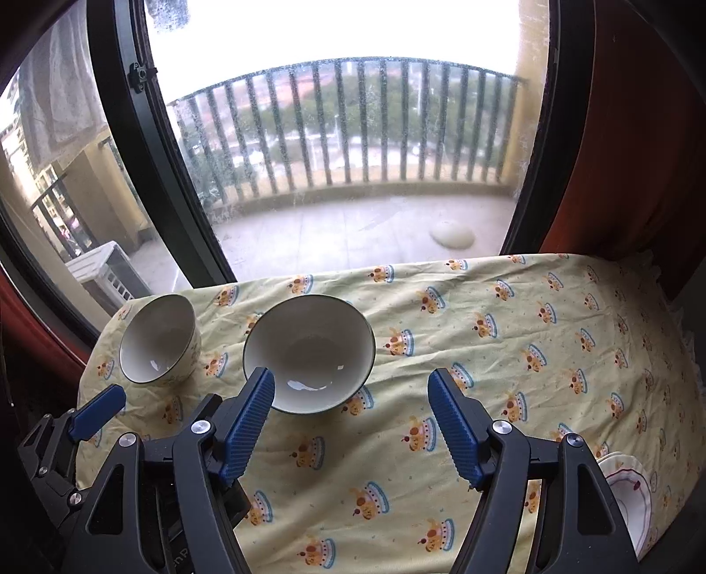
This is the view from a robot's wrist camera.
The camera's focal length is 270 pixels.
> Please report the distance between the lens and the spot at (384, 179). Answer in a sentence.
The spot at (384, 179) has a depth from the camera of 49.4 centimeters.
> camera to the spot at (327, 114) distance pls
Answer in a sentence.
Relative to the camera, the spot at (327, 114) sits at a depth of 38.5 centimeters.
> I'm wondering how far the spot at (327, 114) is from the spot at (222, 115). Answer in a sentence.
The segment joining the spot at (222, 115) and the spot at (327, 114) has a length of 18.8 centimeters.
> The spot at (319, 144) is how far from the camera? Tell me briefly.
The scene depth at the spot at (319, 144) is 42.9 centimeters.
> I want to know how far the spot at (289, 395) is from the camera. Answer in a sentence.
The z-distance from the camera to the spot at (289, 395) is 25.4 centimeters.
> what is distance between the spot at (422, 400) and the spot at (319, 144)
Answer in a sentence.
The spot at (422, 400) and the spot at (319, 144) are 44.1 centimeters apart.
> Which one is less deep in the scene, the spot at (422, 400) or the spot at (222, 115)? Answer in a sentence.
Of the spot at (422, 400) and the spot at (222, 115), the lower depth value goes to the spot at (422, 400).
